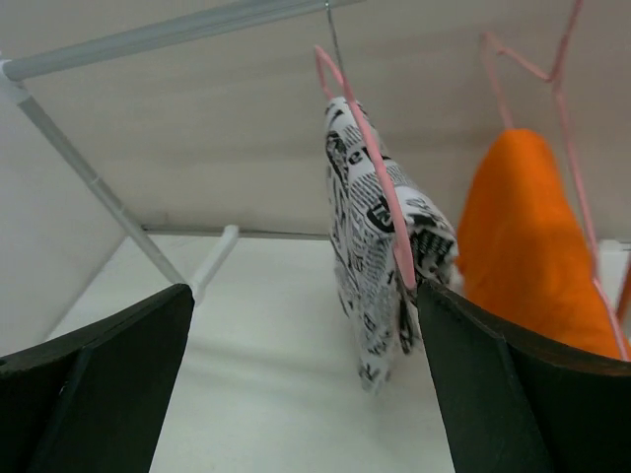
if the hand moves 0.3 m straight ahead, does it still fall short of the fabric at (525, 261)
No.

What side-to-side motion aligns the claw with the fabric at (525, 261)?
Right 0.190 m.

